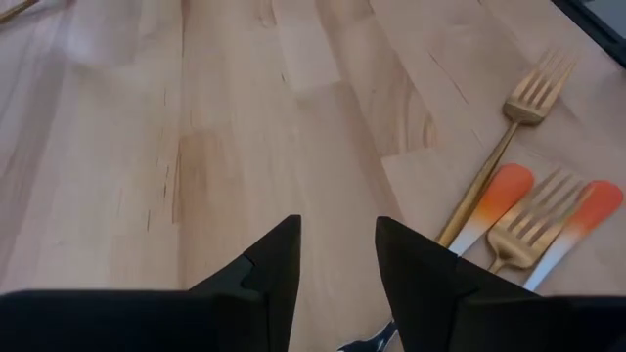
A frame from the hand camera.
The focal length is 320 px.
Input: Please estimate the fingertips' distance from the gold fork near column 524, row 231.
A: 0.07 m
B: 0.26 m
C: 0.13 m
D: 0.03 m
Output: C
Input: you're the gripper. is the gold utensil near column 529, row 104 less than 0.27 m from your fingertips?
A: No
B: Yes
Output: B
